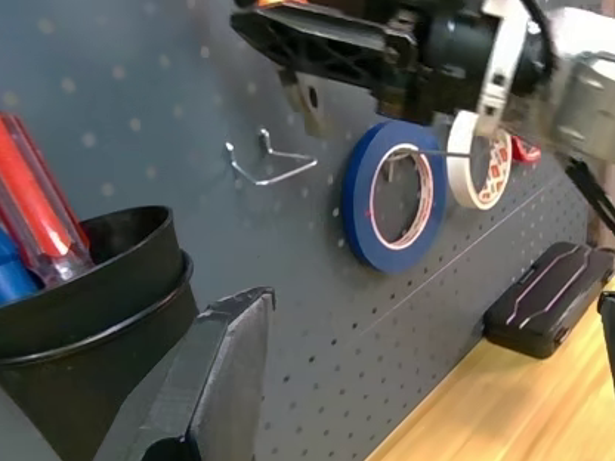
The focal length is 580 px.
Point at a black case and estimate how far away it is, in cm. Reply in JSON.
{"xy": [535, 313], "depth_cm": 62.5}
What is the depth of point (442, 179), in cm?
48.7
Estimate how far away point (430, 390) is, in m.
0.576
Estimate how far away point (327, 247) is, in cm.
41.4
